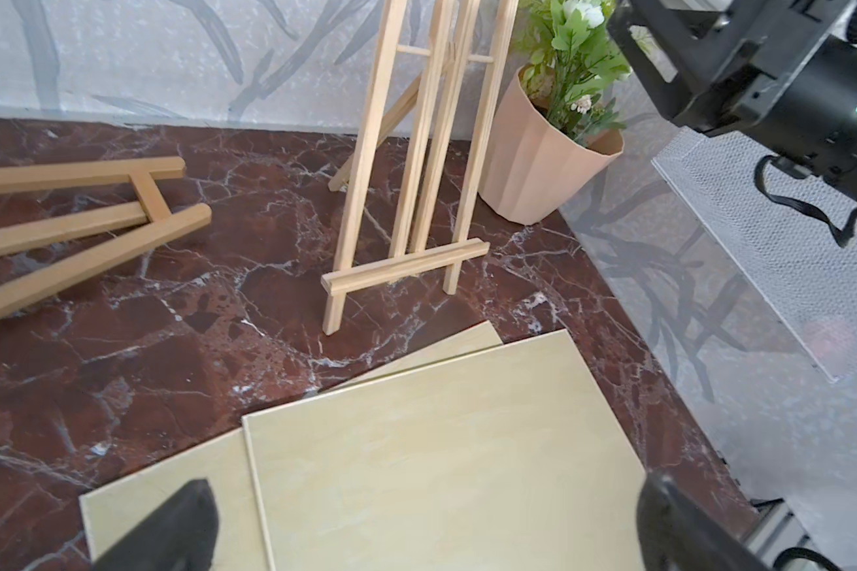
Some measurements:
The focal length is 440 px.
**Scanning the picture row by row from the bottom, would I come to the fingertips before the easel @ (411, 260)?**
yes

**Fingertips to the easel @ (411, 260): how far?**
40.0 cm

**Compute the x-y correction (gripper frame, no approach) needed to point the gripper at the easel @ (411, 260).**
1.4 cm to the left; 14.3 cm down

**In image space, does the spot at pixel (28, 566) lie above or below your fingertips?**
below

